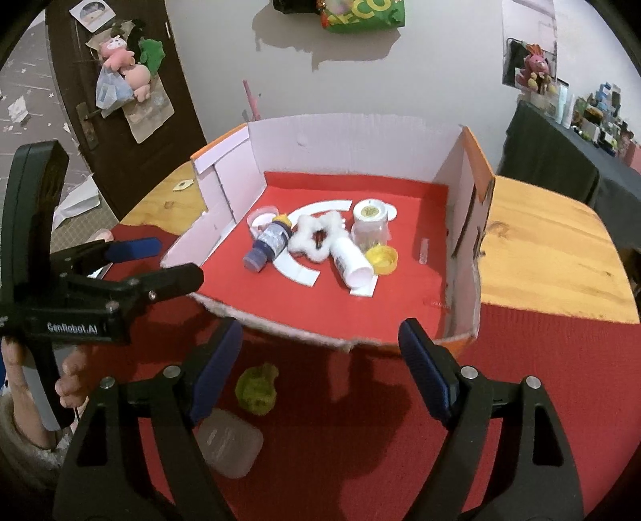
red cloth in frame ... yes
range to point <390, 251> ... 0.227 m
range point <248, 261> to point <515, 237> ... 0.315 m
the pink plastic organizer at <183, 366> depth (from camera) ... no pink plastic organizer in this image
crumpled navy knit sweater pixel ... can't see any crumpled navy knit sweater
